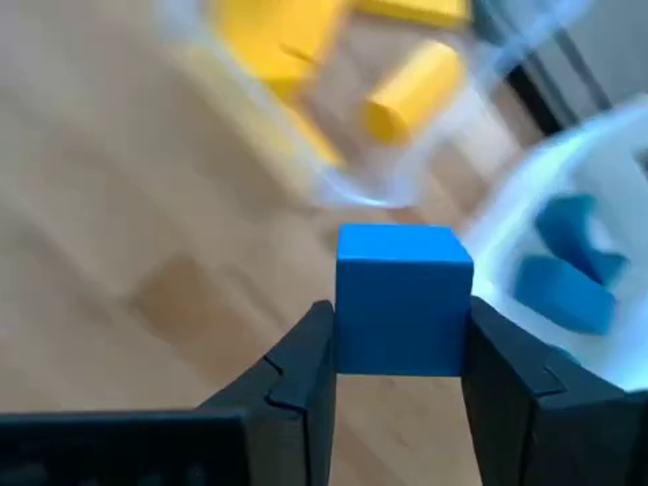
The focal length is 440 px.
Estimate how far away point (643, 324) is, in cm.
29.6
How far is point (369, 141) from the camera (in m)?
0.261
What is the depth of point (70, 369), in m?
0.191
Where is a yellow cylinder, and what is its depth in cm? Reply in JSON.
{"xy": [419, 88], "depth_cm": 24.1}
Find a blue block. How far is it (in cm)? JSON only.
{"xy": [404, 263], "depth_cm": 9.6}
